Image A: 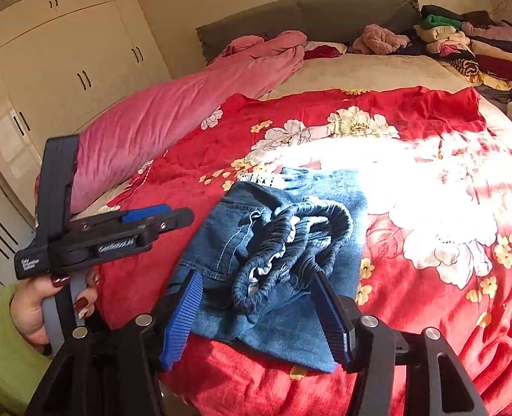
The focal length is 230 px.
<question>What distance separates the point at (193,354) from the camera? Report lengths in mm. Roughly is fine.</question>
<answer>196 mm</answer>
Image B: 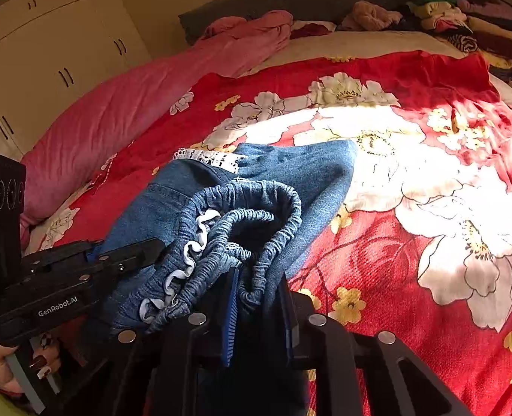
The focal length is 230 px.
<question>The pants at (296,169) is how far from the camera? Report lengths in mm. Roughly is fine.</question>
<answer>169 mm</answer>
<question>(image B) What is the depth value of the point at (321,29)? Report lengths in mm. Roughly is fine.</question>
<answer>1186 mm</answer>
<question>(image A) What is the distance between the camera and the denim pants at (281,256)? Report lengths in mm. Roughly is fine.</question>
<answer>176 mm</answer>
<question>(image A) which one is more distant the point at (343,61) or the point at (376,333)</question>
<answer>the point at (343,61)</answer>
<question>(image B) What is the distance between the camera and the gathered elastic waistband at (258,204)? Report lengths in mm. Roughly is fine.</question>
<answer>138 mm</answer>
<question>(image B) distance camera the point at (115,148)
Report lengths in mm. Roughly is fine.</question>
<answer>513 mm</answer>
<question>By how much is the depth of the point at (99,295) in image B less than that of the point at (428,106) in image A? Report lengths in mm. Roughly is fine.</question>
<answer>269 mm</answer>
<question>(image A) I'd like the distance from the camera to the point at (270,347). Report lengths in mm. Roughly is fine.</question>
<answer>164 mm</answer>
